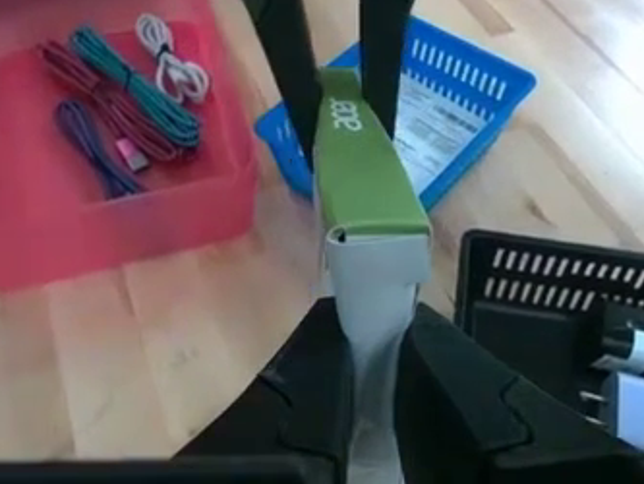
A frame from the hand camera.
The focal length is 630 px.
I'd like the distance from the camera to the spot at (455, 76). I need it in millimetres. 430 mm
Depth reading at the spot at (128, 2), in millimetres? 514 mm
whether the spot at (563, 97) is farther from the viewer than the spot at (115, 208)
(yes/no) yes
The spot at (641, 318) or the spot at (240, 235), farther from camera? the spot at (240, 235)
